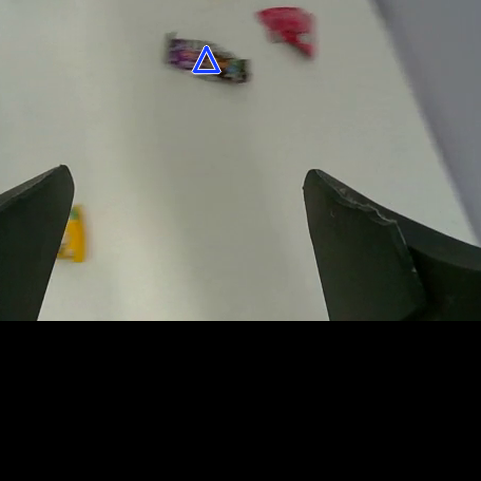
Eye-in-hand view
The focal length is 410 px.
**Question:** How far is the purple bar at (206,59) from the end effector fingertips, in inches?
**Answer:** Around 16.9 in, I'd say.

